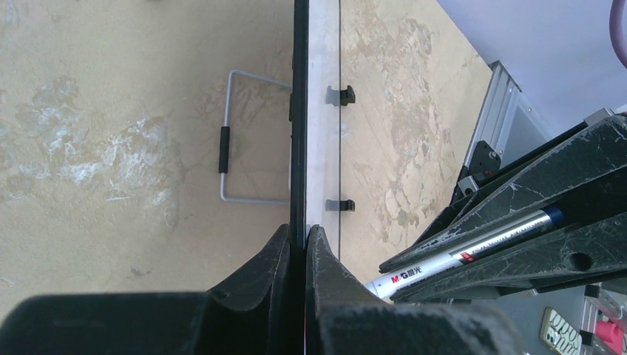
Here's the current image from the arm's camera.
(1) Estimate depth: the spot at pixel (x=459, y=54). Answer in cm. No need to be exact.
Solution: 61
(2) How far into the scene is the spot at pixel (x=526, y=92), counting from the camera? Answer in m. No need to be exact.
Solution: 0.71
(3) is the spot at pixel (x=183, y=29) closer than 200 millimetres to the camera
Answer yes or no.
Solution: no
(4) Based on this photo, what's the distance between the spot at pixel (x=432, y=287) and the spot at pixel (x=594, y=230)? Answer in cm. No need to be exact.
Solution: 7
